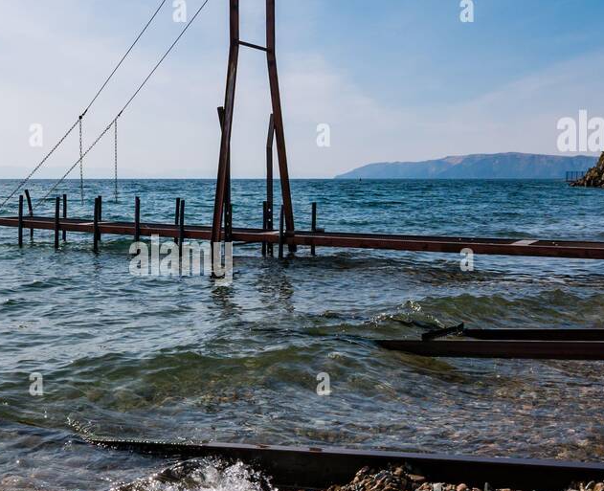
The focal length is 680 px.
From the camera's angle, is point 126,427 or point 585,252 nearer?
point 126,427

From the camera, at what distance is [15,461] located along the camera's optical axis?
7.59 meters

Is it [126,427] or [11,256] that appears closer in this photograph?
[126,427]

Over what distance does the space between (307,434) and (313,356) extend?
3.80 m

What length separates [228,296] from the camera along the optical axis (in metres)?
20.3

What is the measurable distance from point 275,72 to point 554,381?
17412 mm

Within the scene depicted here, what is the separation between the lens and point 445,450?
819cm

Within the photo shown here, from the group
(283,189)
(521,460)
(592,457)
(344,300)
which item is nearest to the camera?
(521,460)

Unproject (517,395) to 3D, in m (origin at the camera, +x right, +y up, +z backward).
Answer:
(3.14, -2.26, -10.72)

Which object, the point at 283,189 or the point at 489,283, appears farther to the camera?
the point at 283,189

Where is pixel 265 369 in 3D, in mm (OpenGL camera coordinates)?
(-644, -2173, -11834)

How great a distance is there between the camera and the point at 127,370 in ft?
38.0

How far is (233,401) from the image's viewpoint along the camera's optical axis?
33.4ft

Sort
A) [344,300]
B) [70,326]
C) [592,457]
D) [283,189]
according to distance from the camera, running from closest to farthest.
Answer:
[592,457] < [70,326] < [344,300] < [283,189]

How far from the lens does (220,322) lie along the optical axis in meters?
16.1

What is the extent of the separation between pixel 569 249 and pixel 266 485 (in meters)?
15.7

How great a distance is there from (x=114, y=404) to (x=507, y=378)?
20.9ft

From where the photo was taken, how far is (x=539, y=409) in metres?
10.0

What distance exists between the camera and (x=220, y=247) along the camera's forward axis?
2876cm

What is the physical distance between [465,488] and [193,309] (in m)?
12.5

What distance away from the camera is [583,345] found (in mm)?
11176

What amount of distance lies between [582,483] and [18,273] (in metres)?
23.1

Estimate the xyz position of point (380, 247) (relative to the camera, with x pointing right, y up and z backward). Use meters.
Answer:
(2.50, -0.11, -23.62)
